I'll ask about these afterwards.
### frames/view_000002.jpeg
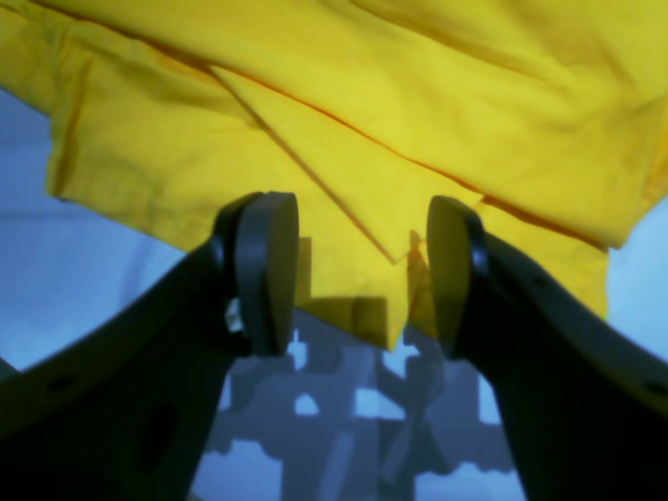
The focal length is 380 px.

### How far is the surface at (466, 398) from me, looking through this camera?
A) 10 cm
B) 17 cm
B

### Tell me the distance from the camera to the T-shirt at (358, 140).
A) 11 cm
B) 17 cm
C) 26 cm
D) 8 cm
B

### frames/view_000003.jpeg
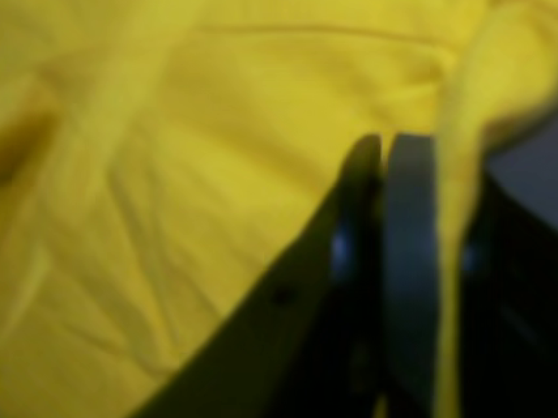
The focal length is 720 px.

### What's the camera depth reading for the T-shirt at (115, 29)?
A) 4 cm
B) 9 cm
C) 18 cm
C

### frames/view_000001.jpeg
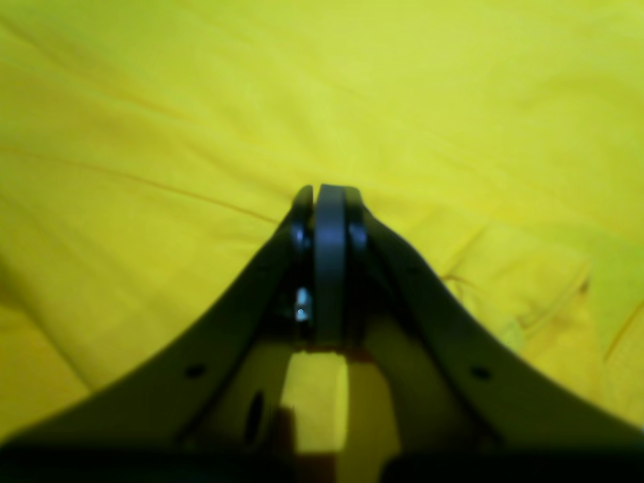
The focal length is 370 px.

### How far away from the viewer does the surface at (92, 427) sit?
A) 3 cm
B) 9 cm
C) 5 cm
C

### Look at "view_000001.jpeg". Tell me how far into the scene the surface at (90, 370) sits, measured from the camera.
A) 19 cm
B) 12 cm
B

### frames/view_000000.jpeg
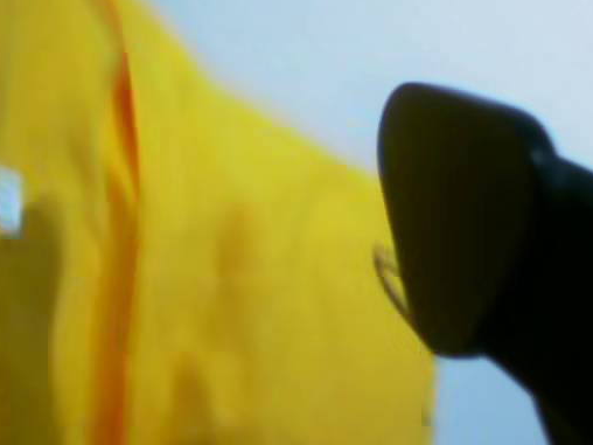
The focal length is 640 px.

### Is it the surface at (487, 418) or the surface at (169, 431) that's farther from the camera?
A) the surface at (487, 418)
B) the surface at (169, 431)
A

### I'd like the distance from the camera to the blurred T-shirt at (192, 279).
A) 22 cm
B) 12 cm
A

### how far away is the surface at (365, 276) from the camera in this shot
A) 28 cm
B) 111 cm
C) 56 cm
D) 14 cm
A

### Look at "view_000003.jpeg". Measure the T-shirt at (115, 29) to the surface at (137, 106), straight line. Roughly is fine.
2 cm

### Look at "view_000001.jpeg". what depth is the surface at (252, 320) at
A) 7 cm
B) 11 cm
A

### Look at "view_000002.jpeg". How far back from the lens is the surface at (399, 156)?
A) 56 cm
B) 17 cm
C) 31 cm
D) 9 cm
B

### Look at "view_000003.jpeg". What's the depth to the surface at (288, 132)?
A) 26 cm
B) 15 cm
B

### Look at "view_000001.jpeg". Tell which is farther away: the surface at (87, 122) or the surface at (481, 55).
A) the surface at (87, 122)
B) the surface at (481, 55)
B

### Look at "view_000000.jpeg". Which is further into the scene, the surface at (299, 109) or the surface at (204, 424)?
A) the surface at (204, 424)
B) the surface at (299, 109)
B

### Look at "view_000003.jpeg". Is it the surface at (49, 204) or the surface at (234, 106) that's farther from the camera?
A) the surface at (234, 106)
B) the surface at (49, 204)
B

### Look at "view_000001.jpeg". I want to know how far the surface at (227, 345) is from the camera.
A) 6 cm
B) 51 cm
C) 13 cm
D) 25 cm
A

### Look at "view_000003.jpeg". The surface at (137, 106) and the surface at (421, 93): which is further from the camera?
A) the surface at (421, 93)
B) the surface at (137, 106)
B

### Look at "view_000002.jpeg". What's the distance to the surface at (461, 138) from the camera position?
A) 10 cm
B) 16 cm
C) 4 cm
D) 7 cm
B

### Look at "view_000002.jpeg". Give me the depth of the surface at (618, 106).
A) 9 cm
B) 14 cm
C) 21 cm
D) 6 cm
B

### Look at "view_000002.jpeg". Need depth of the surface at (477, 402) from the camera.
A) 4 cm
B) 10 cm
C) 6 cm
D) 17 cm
D

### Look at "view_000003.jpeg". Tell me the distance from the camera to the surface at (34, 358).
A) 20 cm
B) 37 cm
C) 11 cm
A

